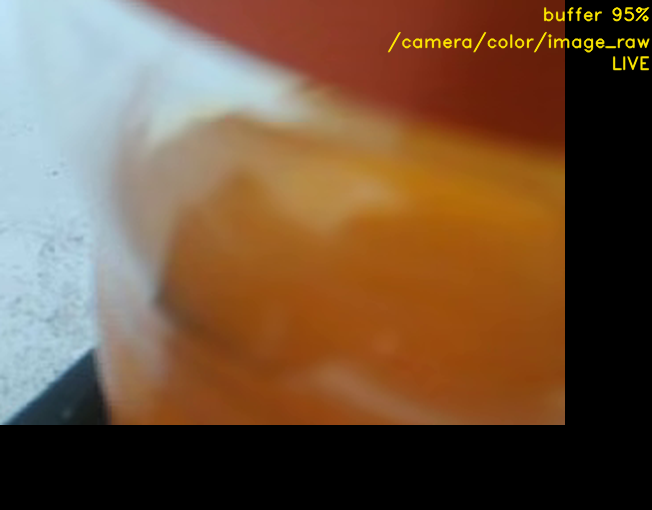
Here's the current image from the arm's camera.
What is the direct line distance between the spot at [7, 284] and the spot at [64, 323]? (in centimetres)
About 1.4 centimetres.

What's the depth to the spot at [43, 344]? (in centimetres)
About 14.2 centimetres.

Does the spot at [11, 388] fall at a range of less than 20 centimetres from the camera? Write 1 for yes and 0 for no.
1

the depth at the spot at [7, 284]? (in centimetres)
About 15.1 centimetres.

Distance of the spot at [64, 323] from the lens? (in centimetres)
About 14.5 centimetres.

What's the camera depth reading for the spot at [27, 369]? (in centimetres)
About 13.9 centimetres.

